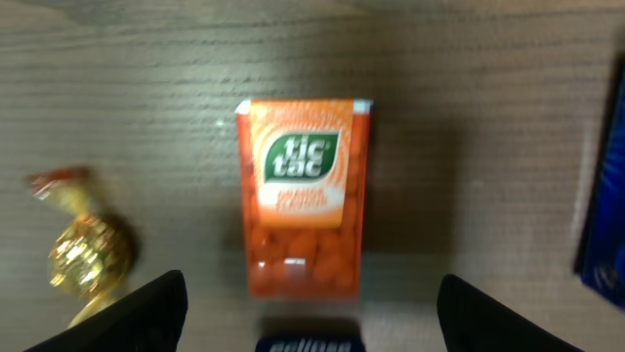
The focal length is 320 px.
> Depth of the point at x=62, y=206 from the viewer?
Approx. 0.107 m.
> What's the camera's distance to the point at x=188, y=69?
Approx. 0.097 m.
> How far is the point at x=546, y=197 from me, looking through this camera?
Approx. 0.104 m.
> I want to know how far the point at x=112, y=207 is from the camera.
Approx. 0.107 m.
